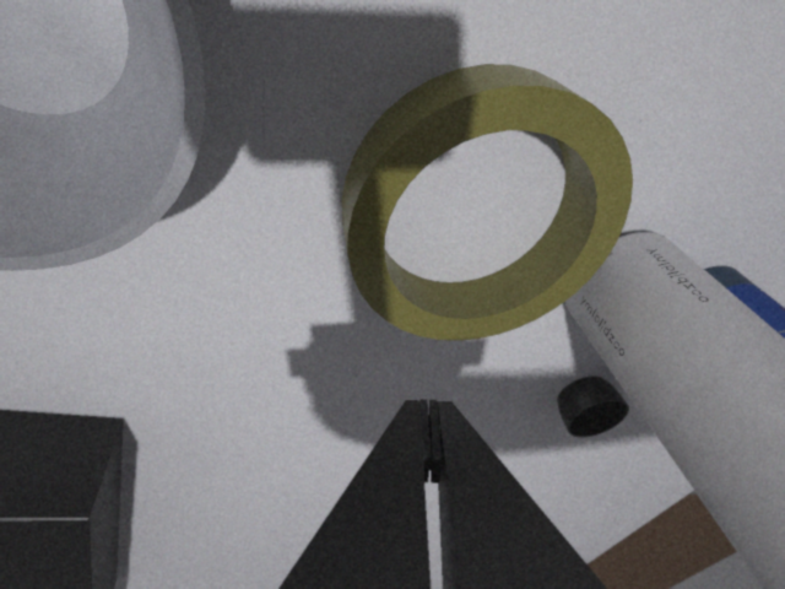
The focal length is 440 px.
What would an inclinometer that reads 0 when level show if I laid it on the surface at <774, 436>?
90 deg

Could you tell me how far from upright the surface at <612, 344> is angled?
0 deg

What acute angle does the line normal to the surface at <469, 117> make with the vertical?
0 deg

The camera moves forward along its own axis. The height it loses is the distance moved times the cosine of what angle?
41 deg

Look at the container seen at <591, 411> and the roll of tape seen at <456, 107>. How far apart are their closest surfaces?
4 inches

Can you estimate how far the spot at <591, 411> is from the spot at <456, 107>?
9 inches

